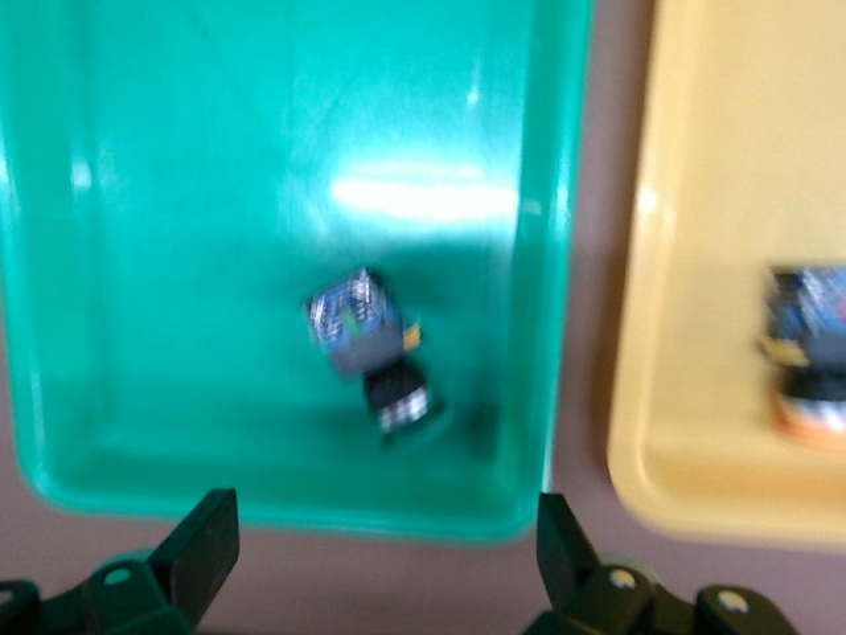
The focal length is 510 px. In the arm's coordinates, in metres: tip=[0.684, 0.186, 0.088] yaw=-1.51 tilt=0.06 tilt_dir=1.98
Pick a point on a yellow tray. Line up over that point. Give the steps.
Yellow tray: at (742, 185)
Where the gripper would land: (409, 429)
Gap right in the image ≈ 0.149 m
Gap up in the image ≈ 0.109 m
Image right, in the arm's axes = (cos(yaw), sin(yaw)) = (cos(-1.51), sin(-1.51)) = (0.061, -0.998)
Image up, in the arm's axes = (-sin(yaw), cos(yaw)) = (0.998, 0.061)
Move = gap right × image right + gap up × image up = 0.149 × (0.061, -0.998) + 0.109 × (0.998, 0.061) = (0.118, -0.142) m
New position = tip + move = (0.684, 0.186) + (0.118, -0.142) = (0.802, 0.044) m
Length of the move = √(0.118² + (-0.142)²) = 0.185 m
Lined up to begin with (within 0.02 m)? 0.185 ≥ 0.02, so no
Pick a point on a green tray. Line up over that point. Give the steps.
Green tray: at (209, 158)
Where the gripper would land: (409, 429)
Gap right in the image ≈ -0.094 m
Gap up in the image ≈ 0.125 m
Image right, in the arm's axes = (cos(yaw), sin(yaw)) = (cos(-1.51), sin(-1.51)) = (0.061, -0.998)
Image up, in the arm's axes = (-sin(yaw), cos(yaw)) = (0.998, 0.061)
Move = gap right × image right + gap up × image up = -0.094 × (0.061, -0.998) + 0.125 × (0.998, 0.061) = (0.119, 0.101) m
New position = tip + move = (0.684, 0.186) + (0.119, 0.101) = (0.803, 0.287) m
Length of the move = √(0.119² + 0.101²) = 0.156 m
Lined up to begin with (within 0.02 m)? 0.156 ≥ 0.02, so no
